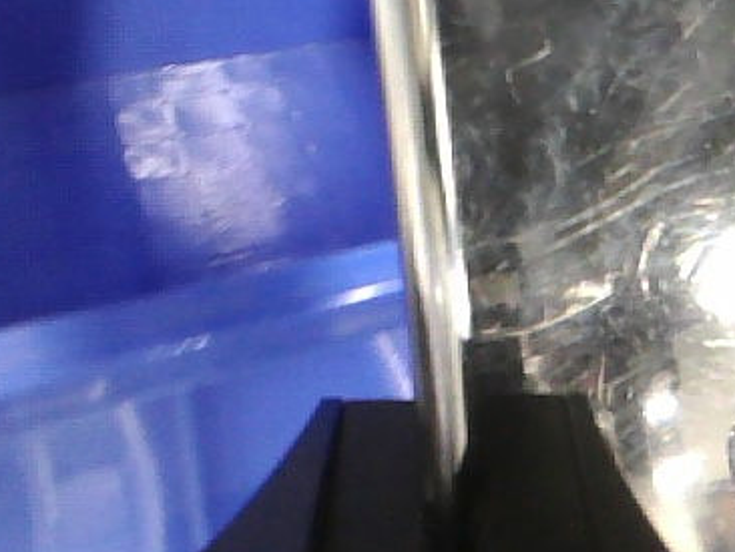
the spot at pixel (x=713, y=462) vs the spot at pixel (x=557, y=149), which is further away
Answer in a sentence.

Comparing the spot at pixel (x=557, y=149) and the spot at pixel (x=713, y=462), the more distant object is the spot at pixel (x=713, y=462).

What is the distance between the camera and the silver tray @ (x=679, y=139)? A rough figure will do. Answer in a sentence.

The silver tray @ (x=679, y=139) appears at a camera distance of 150 mm.

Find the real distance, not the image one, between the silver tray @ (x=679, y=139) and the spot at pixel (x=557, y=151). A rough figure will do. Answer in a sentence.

The Euclidean distance from the silver tray @ (x=679, y=139) to the spot at pixel (x=557, y=151) measures 24 mm.

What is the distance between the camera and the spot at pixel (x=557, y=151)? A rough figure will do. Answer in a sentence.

The range from the camera to the spot at pixel (x=557, y=151) is 139 mm.

